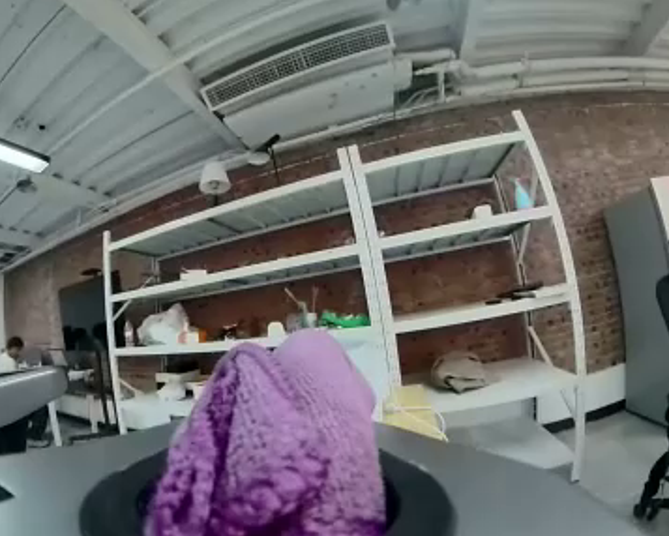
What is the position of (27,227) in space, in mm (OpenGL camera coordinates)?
(-4403, 628, -2606)

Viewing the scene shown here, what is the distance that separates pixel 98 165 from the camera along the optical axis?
7.076 ft

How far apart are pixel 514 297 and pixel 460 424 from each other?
2.305 feet

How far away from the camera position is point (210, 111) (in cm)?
181.2

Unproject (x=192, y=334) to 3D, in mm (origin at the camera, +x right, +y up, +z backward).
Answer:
(-912, -441, -1650)

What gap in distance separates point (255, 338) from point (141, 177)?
2483 millimetres

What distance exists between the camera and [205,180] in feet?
5.553

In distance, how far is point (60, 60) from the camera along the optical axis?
1.012 metres

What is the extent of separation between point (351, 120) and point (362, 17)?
0.774 metres

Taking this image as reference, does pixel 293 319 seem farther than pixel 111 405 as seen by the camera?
No

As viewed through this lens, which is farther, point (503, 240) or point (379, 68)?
point (503, 240)

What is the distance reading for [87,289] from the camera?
2010mm

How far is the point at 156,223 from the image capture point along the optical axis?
2490 mm

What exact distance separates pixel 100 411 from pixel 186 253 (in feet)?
6.583

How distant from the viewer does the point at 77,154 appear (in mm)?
1878

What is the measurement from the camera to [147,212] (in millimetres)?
2532

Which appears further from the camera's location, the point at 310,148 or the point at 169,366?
the point at 310,148
